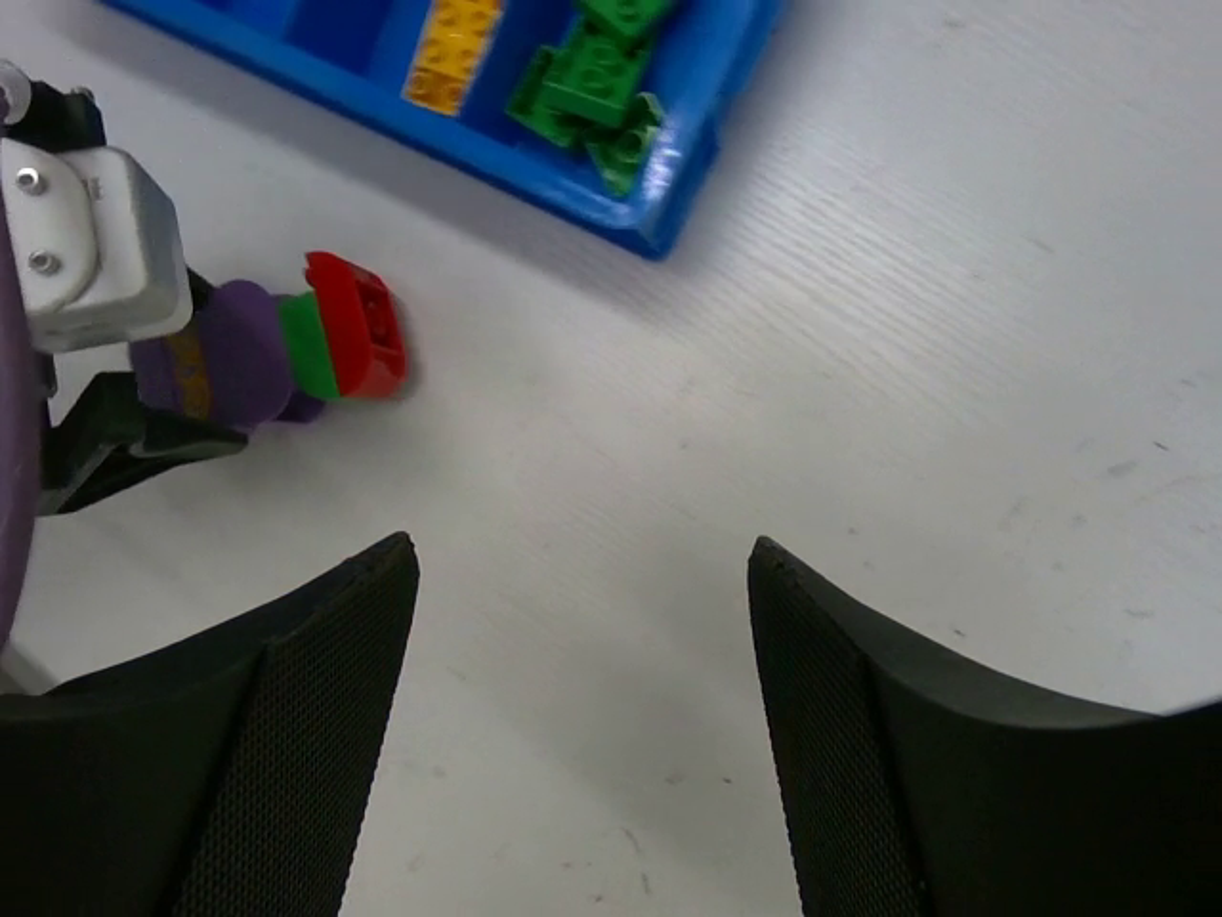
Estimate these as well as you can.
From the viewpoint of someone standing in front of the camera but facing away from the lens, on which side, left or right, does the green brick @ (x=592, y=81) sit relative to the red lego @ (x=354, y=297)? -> right
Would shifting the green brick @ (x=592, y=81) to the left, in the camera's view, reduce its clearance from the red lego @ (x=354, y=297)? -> yes
